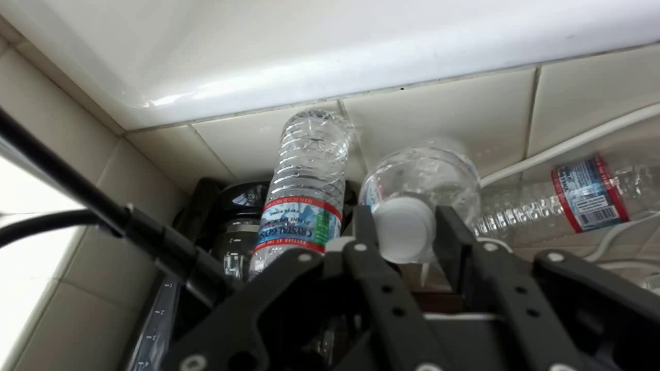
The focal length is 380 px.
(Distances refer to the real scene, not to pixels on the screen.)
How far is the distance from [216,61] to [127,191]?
6.97 inches

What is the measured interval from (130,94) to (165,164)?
0.105m

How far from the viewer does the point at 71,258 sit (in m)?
0.335

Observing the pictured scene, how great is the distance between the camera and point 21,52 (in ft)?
1.039

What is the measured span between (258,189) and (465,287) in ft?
1.001

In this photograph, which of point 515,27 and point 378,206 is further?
point 515,27

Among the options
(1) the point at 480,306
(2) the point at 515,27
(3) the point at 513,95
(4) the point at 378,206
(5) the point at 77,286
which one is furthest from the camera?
(5) the point at 77,286

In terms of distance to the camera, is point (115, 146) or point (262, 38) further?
point (115, 146)

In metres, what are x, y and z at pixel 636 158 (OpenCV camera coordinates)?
(0.251, -0.023, 0.314)

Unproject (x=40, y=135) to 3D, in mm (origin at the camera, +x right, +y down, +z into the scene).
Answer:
(-251, -44, 325)

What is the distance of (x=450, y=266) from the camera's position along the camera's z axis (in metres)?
0.146

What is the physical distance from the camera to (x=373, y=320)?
8.6 cm

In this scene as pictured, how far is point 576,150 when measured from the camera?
334mm

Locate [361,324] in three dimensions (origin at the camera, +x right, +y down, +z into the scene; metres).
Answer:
(0.008, 0.037, 0.102)

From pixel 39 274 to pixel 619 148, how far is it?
0.507 meters

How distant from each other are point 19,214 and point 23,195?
0.049 m

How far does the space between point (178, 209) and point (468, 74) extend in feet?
1.188

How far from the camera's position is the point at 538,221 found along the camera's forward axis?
0.354m

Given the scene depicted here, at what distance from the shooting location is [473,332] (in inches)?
3.56

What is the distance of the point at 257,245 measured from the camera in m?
0.270

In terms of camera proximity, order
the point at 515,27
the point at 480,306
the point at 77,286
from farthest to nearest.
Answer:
1. the point at 77,286
2. the point at 515,27
3. the point at 480,306

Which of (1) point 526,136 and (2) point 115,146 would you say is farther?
(2) point 115,146

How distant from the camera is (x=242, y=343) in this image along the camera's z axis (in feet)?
0.278
